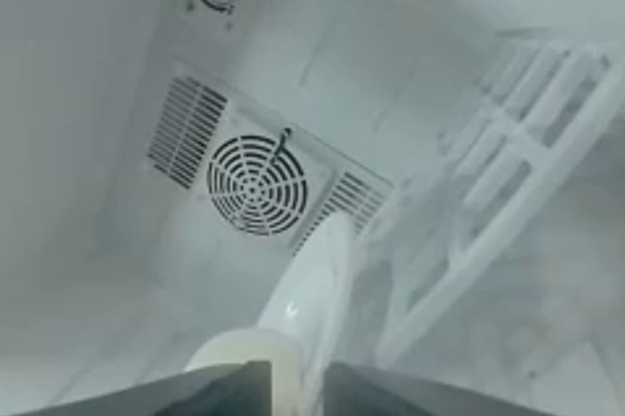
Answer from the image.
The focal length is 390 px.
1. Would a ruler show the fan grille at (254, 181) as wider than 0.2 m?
no
